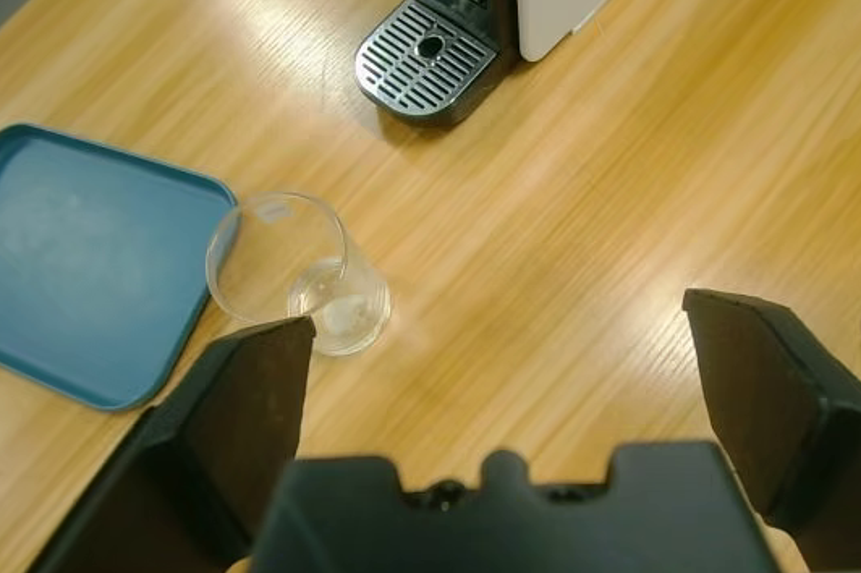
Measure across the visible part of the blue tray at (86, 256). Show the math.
Real span ≈ 17.5 cm
Opposite edges: (45, 383), (115, 149)
Span in the image = √((115 - 45)² + (383 - 149)²) = 244 px
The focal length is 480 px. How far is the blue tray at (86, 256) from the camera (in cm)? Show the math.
Depth = focal length · real span / span in the image = 480 · 17.5 / 244 = 34.4 cm
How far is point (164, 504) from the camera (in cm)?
7.3
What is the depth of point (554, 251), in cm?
31.4
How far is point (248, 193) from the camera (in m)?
0.34
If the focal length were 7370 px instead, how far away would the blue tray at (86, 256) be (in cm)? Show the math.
Depth = focal length · real span / span in the image = 7370 · 17.5 / 244 = 528.6 cm
